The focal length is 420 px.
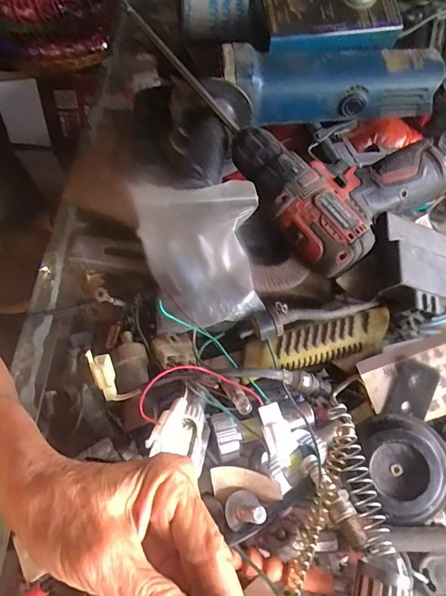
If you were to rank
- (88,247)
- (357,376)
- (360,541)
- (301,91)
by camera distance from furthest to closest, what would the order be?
1. (301,91)
2. (88,247)
3. (357,376)
4. (360,541)

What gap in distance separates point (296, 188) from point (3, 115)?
3.367 feet

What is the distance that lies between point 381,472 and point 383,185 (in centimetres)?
23.1

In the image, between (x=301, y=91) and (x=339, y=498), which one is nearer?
(x=339, y=498)

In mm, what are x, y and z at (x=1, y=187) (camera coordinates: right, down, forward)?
(-662, -330, 1260)

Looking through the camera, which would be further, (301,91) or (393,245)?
(301,91)

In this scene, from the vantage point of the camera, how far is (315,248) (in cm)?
33.6

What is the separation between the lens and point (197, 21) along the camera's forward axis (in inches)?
22.40

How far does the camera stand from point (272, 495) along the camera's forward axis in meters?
0.272

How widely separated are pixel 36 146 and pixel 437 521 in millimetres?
1184

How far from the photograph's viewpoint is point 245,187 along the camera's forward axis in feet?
1.044

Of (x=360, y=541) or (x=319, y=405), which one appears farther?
(x=319, y=405)

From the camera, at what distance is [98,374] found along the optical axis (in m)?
0.278

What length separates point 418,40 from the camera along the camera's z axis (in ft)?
1.498

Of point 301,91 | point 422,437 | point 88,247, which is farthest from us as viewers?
point 301,91

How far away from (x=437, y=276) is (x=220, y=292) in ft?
0.565

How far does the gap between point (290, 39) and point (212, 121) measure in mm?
127

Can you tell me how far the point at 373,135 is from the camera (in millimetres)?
454

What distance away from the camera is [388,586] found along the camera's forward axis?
0.230 metres

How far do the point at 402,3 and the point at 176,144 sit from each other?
37.5cm

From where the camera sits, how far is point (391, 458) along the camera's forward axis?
10.81 inches

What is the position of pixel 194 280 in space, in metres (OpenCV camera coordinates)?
(-0.021, -0.013, 0.310)

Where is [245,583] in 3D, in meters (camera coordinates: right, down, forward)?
(0.014, 0.173, 0.256)
